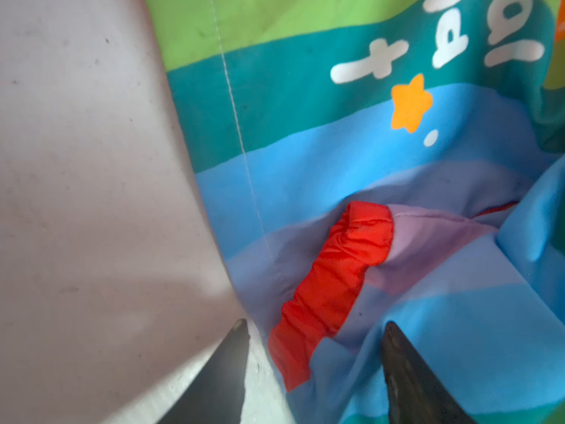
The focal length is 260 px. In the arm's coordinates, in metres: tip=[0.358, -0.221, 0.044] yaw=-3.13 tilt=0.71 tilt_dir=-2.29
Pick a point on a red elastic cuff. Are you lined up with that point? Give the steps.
Red elastic cuff: at (338, 266)
Where the gripper would land if lowered vertically: (297, 322)
Error right in the image ~ 0.015 m
Error up in the image ~ 0.022 m
Image right, in the arm's axes = (cos(yaw), sin(yaw)) = (cos(-3.13), sin(-3.13)) = (-1.000, -0.012)
Image up, in the arm's axes = (-sin(yaw), cos(yaw)) = (0.012, -1.000)
Move = error right * image right + error up * image up = 0.015 * (-1.000, -0.012) + 0.022 * (0.012, -1.000) = (-0.015, -0.022) m
Goal = tip + move = (0.358, -0.221) + (-0.015, -0.022) = (0.343, -0.243) m
Distance to move = sqrt((-0.015)**2 + (-0.022)**2) = 0.027 m
Lined up (within 0.02 m)? 0.027 >= 0.02, so no
